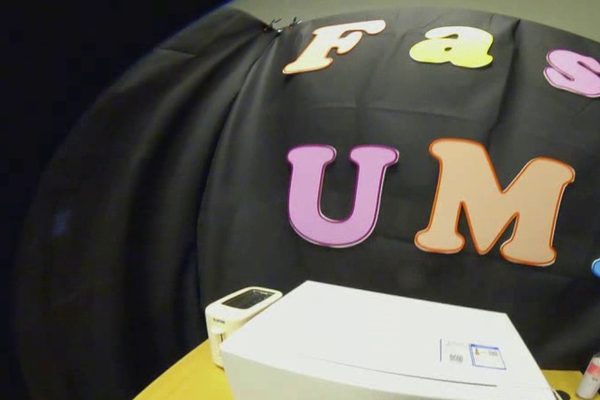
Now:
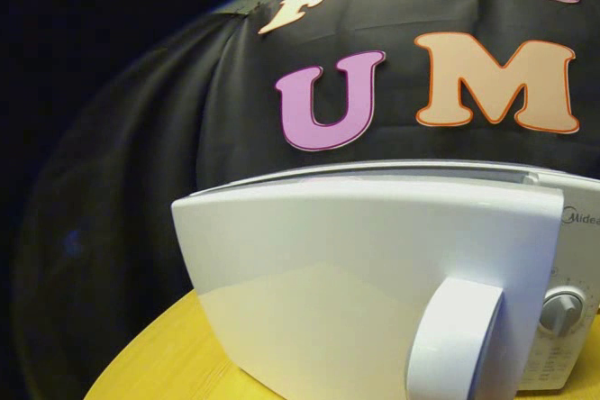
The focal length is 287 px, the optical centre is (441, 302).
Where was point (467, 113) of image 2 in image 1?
[459, 241]
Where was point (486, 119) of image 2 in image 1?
[475, 248]
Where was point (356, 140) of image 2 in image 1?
[356, 245]
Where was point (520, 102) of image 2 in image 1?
[509, 232]
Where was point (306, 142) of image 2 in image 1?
[309, 232]
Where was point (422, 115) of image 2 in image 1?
[419, 238]
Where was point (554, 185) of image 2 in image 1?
out of view
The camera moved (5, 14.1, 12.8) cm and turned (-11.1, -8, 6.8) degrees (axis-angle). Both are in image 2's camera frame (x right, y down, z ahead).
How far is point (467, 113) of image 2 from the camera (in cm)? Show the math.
Same point in image 1: (459, 241)
Lens distortion: too large to triangulate
Depth by eye ≈ 46.6 cm
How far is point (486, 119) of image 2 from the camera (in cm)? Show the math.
Same point in image 1: (475, 248)
Lens distortion: too large to triangulate
Depth by eye ≈ 46.8 cm
